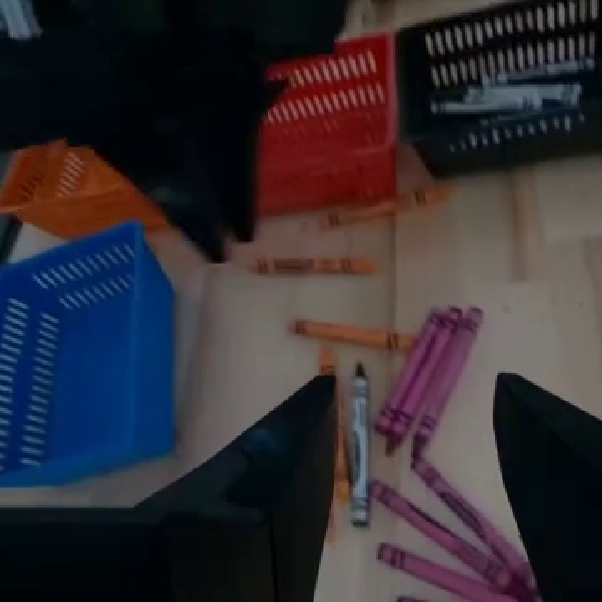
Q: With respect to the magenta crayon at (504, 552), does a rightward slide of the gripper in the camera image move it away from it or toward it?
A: toward it
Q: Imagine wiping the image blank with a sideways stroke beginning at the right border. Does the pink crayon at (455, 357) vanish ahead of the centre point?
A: yes
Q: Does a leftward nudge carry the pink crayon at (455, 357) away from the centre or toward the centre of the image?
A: toward the centre
